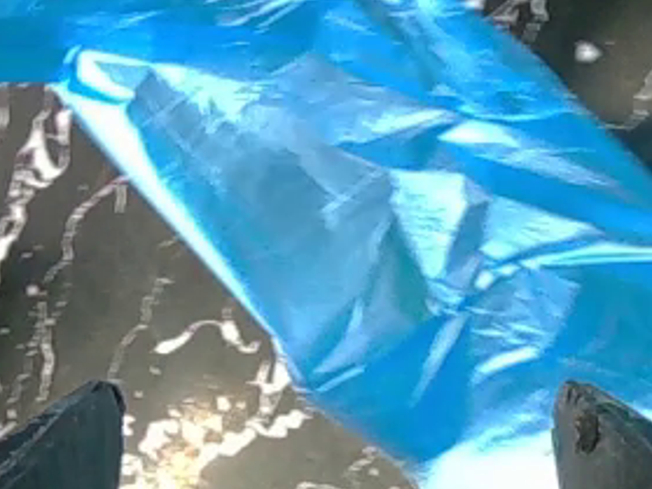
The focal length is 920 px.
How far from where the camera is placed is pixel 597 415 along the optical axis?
0.125 metres

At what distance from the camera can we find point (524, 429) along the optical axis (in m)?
0.225

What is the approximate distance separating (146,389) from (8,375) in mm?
97

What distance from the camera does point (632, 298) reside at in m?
0.203

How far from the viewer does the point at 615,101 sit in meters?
0.223

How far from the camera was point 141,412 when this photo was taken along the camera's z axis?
346 mm

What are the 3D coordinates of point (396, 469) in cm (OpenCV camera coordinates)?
(2.1, 6.7, 26.9)

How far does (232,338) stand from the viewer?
0.312 metres

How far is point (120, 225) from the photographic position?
35.0 cm

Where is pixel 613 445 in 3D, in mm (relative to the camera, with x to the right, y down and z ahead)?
(37, 26, 117)

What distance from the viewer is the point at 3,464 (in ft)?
0.351

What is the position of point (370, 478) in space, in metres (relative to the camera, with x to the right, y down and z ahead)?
(0.014, 0.071, 0.275)

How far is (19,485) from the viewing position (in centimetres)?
10.2
